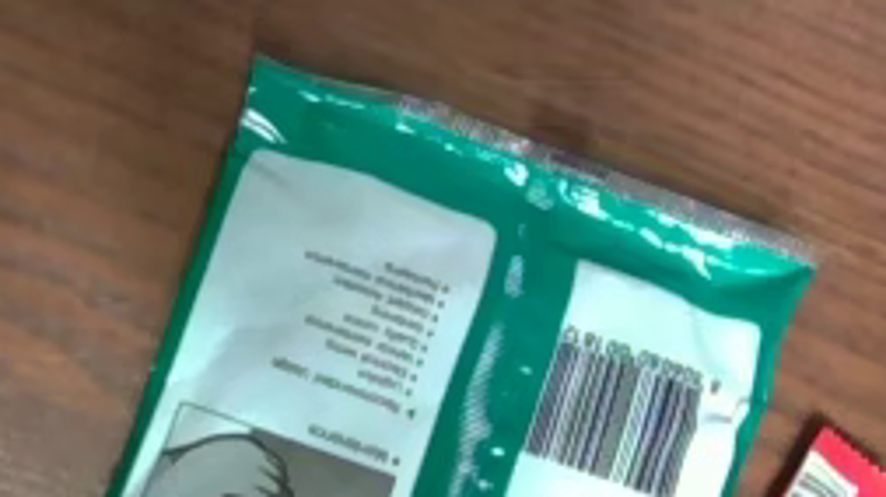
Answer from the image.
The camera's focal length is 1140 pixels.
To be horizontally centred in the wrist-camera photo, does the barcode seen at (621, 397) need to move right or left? left
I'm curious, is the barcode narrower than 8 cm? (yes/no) yes
